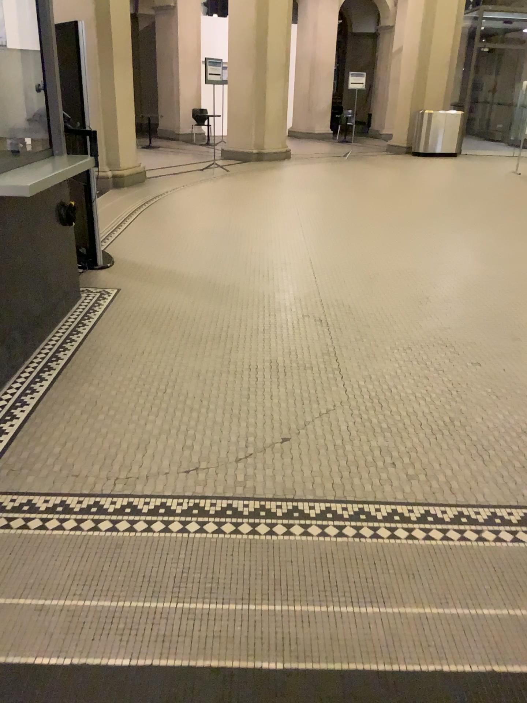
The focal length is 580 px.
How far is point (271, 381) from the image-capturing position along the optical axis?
3.13 meters

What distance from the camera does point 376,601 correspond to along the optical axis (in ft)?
5.94

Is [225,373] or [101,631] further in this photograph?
[225,373]

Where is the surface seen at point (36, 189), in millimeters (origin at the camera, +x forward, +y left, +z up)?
(2969, 1155, 786)

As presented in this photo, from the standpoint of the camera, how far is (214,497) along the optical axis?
88.0 inches

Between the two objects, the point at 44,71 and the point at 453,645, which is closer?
the point at 453,645

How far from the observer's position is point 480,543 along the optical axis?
6.72 feet

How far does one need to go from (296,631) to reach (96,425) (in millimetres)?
1372

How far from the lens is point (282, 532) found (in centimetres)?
207

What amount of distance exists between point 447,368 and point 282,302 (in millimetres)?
1359

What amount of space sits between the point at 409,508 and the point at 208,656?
96 cm

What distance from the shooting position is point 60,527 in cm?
206

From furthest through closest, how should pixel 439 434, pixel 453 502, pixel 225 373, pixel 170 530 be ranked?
1. pixel 225 373
2. pixel 439 434
3. pixel 453 502
4. pixel 170 530

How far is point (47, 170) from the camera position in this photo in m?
3.29

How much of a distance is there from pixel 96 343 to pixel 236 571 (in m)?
1.99

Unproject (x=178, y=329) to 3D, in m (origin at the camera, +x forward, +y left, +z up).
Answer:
(3.74, 0.54, 0.09)

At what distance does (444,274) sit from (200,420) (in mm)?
3044

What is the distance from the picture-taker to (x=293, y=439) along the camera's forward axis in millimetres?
2625

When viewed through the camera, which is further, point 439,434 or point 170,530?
point 439,434

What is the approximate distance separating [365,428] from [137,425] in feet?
3.47

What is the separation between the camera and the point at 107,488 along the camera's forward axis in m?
2.26

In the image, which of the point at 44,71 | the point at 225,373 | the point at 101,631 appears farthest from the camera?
the point at 44,71

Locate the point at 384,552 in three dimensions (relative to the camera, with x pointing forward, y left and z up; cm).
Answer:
(200, -42, -71)
